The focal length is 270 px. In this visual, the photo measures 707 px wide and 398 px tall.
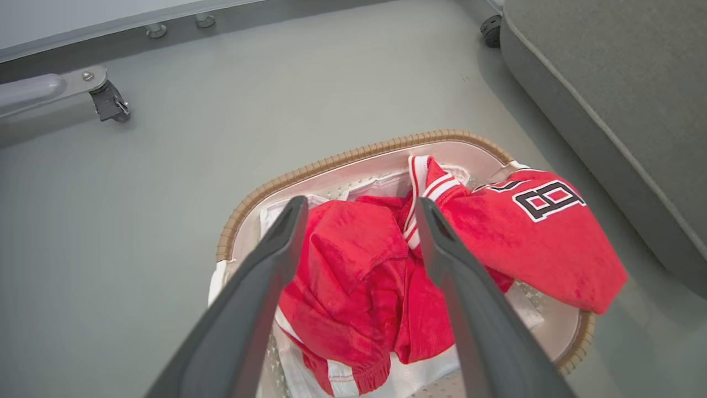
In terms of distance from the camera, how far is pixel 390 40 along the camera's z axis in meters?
0.550

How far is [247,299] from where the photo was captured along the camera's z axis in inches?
2.56

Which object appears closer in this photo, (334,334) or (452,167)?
(334,334)

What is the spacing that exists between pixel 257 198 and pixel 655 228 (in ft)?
1.644

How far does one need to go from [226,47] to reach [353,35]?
25.0cm

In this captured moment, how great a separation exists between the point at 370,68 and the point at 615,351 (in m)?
0.578

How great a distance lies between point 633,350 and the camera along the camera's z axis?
0.345 meters

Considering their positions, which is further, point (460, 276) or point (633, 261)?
point (633, 261)

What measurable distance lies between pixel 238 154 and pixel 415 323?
1.135 ft

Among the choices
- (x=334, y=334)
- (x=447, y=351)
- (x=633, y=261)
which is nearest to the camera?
(x=334, y=334)

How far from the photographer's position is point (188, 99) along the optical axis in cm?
45.7

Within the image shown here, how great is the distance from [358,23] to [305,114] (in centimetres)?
26.0

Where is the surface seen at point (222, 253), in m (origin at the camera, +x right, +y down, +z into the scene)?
(-0.105, 0.050, 0.213)

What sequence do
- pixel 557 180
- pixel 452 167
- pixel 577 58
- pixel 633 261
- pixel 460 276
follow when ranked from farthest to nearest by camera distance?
pixel 633 261, pixel 577 58, pixel 452 167, pixel 557 180, pixel 460 276

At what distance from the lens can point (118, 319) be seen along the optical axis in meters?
0.322

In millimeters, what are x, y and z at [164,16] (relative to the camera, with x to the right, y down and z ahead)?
(-326, -298, 446)

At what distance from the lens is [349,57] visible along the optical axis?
523 millimetres

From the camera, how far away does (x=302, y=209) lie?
0.324 ft

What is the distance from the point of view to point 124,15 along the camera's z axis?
417 mm

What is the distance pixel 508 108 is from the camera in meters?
0.500

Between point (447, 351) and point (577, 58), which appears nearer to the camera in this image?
point (447, 351)

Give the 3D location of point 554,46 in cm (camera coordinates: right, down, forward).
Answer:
(28.2, -20.2, 37.1)

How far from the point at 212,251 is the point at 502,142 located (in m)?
0.489
